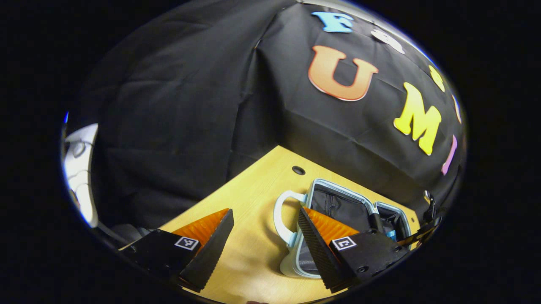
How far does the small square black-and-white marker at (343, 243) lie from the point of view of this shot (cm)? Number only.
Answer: 5.9
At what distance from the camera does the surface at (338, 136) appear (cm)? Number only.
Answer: 51.4
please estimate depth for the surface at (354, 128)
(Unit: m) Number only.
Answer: 0.476
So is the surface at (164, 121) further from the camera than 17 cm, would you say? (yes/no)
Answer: yes
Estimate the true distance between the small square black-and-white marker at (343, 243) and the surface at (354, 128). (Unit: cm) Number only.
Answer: 55.3
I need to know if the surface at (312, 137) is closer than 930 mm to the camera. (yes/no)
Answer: yes
